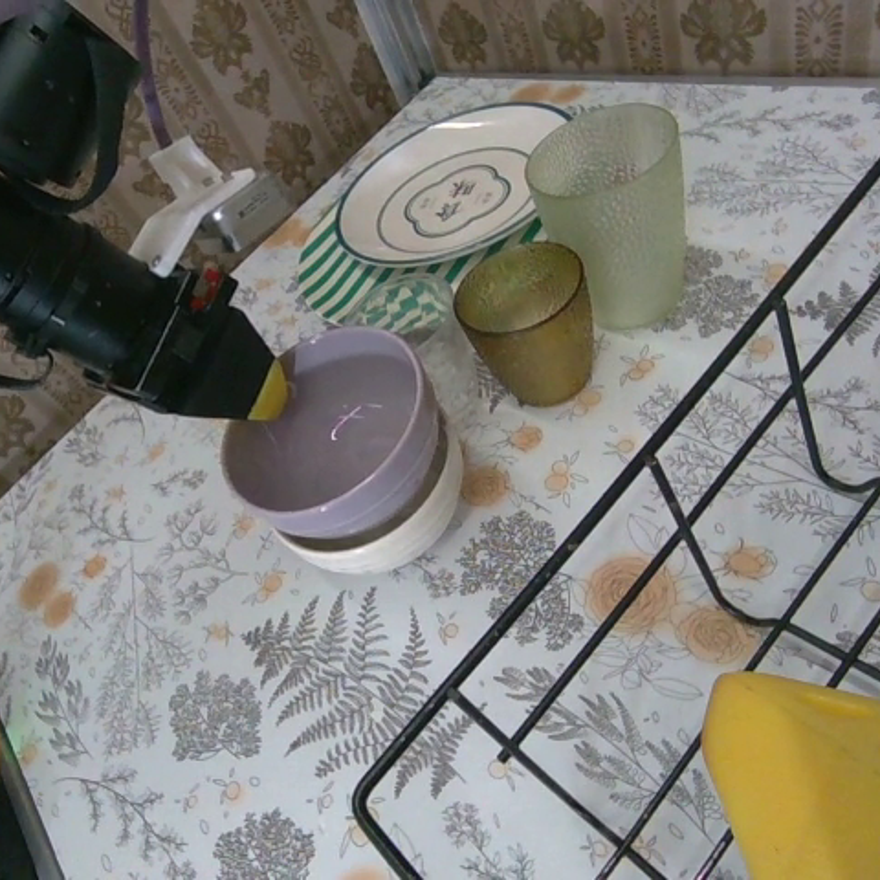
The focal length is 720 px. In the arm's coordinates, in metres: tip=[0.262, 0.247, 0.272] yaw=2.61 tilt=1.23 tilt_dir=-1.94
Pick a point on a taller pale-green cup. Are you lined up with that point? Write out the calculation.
Taller pale-green cup: pixel (609, 202)
Spot straight below the gripper: below the image
Gap right in the image ≈ 0.087 m
Gap up in the image ≈ 0.294 m
Image right, in the arm's axes = (cos(yaw), sin(yaw)) = (cos(2.61), sin(2.61)) = (-0.862, 0.507)
Image up, in the arm's axes = (-sin(yaw), cos(yaw)) = (-0.507, -0.862)
Move = gap right × image right + gap up × image up = 0.087 × (-0.862, 0.507) + 0.294 × (-0.507, -0.862) = (-0.224, -0.209) m
Target = tip + move = (0.262, 0.247) + (-0.224, -0.209) = (0.038, 0.038) m
Length of the move = √((-0.224)² + (-0.209)²) = 0.306 m
Lined up (within 0.02 m)? 0.306 ≥ 0.02, so no
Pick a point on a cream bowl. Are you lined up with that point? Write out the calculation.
Cream bowl: pixel (384, 532)
Spot straight below the gripper: below the image
Gap right in the image ≈ -0.065 m
Gap up in the image ≈ 0.170 m
Image right, in the arm's axes = (cos(yaw), sin(yaw)) = (cos(2.61), sin(2.61)) = (-0.862, 0.507)
Image up, in the arm's axes = (-sin(yaw), cos(yaw)) = (-0.507, -0.862)
Move = gap right × image right + gap up × image up = -0.065 × (-0.862, 0.507) + 0.170 × (-0.507, -0.862) = (-0.030, -0.179) m
Target = tip + move = (0.262, 0.247) + (-0.030, -0.179) = (0.232, 0.068) m
Length of the move = √((-0.030)² + (-0.179)²) = 0.181 m
Lined up (within 0.02 m)? 0.181 ≥ 0.02, so no
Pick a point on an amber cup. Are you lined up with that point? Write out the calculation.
Amber cup: pixel (528, 316)
Spot straight below the gripper: below the image
Gap right in the image ≈ 0.031 m
Gap up in the image ≈ 0.278 m
Image right, in the arm's axes = (cos(yaw), sin(yaw)) = (cos(2.61), sin(2.61)) = (-0.862, 0.507)
Image up, in the arm's axes = (-sin(yaw), cos(yaw)) = (-0.507, -0.862)
Move = gap right × image right + gap up × image up = 0.031 × (-0.862, 0.507) + 0.278 × (-0.507, -0.862) = (-0.168, -0.224) m
Target = tip + move = (0.262, 0.247) + (-0.168, -0.224) = (0.094, 0.023) m
Length of the move = √((-0.168)² + (-0.224)²) = 0.280 m
Lined up (within 0.02 m)? 0.280 ≥ 0.02, so no
